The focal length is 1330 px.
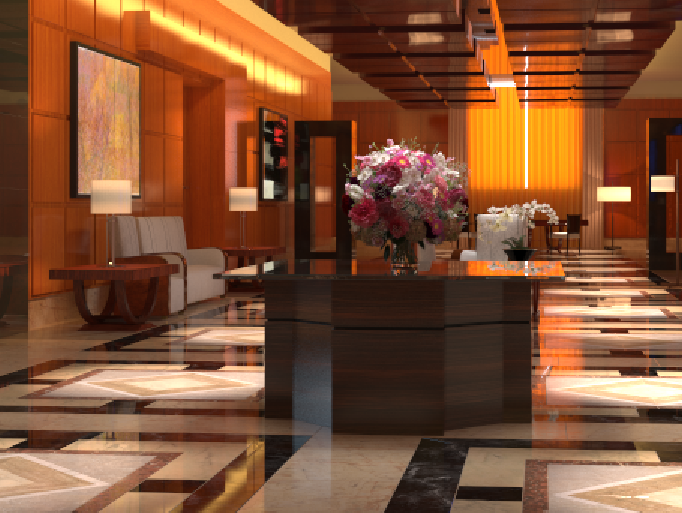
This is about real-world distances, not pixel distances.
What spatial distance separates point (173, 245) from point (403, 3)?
365 centimetres

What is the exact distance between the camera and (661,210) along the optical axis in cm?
2160

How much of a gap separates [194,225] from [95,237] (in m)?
4.71

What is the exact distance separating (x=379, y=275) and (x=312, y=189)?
16.7 meters

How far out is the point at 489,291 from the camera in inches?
252

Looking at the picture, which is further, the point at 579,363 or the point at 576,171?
the point at 576,171

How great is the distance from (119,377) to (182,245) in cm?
661

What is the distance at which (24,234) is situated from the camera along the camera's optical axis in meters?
11.2

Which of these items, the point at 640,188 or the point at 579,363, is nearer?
the point at 579,363

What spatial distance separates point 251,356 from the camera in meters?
9.41

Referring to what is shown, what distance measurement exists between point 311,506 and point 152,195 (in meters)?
10.5

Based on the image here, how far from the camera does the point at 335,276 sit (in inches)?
237

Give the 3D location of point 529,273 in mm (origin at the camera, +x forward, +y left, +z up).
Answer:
(6067, -866, -78)

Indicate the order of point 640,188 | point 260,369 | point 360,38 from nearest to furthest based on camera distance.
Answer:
1. point 260,369
2. point 360,38
3. point 640,188

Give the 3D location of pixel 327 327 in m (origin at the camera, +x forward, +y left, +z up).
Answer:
(6.37, 0.06, -0.34)

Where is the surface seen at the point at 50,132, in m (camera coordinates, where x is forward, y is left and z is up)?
(11.86, 2.57, 1.10)

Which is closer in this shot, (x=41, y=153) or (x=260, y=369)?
(x=260, y=369)

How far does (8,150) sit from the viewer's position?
10812 mm

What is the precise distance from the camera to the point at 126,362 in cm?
909

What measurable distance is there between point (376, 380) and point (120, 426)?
4.19ft

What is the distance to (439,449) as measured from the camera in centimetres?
579

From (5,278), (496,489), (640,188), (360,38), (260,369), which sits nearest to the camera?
(496,489)

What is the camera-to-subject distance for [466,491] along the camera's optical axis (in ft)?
16.2
